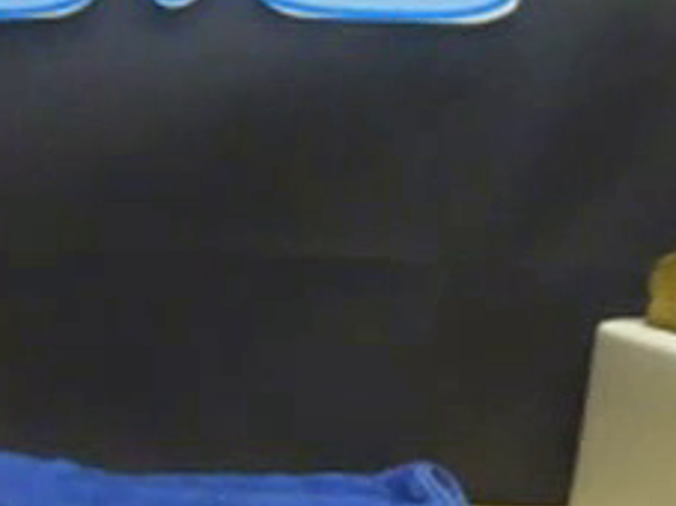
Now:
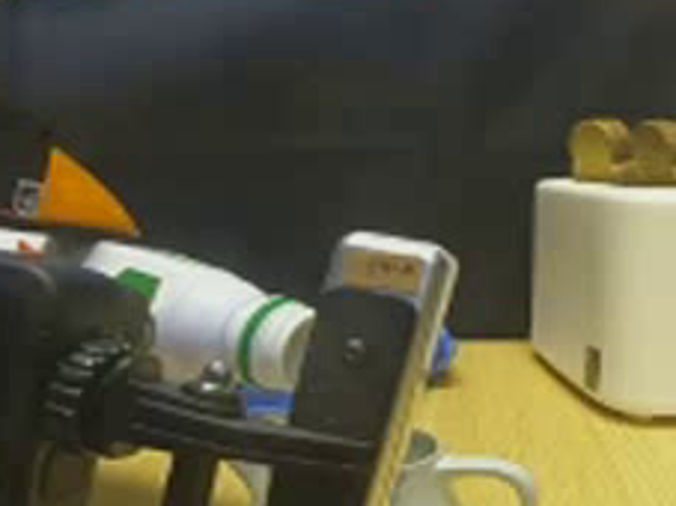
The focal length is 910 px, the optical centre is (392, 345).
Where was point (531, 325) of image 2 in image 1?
[572, 495]
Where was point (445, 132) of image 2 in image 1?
[477, 246]
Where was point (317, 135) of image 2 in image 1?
[314, 238]
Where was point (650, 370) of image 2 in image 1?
out of view
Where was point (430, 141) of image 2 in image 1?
[456, 256]
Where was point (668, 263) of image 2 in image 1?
out of view
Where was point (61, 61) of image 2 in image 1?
out of view
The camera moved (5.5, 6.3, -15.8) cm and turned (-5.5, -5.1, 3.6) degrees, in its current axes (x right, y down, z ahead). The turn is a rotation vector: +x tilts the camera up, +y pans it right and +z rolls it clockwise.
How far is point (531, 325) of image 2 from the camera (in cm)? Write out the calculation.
In image 1: (572, 495)
Lens distortion: too large to triangulate
Estimated depth ≈ 68.5 cm
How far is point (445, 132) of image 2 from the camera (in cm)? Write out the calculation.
In image 1: (477, 246)
Lens distortion: too large to triangulate
Estimated depth ≈ 65.5 cm
